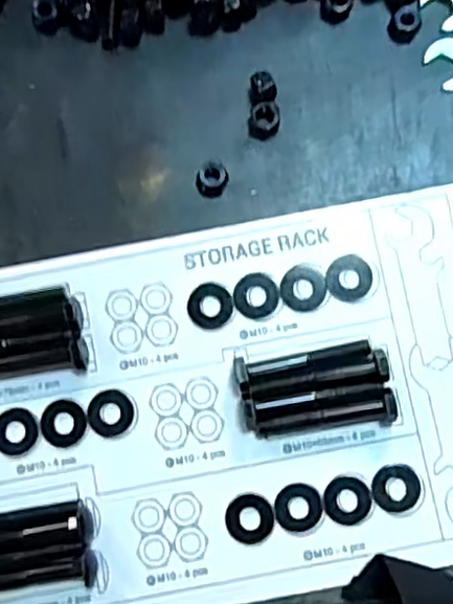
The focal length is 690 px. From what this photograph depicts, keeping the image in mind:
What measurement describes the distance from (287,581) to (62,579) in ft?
0.371

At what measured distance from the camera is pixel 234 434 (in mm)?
357

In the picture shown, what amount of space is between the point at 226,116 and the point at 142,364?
145 mm

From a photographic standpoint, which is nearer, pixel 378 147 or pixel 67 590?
pixel 67 590

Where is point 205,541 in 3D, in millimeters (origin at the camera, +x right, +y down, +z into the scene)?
(-11, 121, 347)

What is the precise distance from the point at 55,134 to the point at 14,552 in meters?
0.224

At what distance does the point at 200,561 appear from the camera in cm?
34.6

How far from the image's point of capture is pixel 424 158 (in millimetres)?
383

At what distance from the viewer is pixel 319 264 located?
0.369 meters

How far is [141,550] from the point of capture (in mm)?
348

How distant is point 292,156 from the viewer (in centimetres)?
38.5

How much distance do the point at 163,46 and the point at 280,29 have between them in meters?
0.068

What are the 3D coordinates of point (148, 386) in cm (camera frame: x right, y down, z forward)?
(-4.1, 4.5, 36.2)

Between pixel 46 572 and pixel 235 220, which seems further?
pixel 235 220

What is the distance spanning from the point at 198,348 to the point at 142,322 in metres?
0.033

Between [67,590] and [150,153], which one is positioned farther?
[150,153]

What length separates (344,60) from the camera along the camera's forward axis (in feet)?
1.294

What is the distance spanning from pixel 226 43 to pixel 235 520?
263 millimetres

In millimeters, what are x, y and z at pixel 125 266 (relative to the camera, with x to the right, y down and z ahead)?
(-55, -19, 375)

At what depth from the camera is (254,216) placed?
0.379 m

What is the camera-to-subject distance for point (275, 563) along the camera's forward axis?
344mm
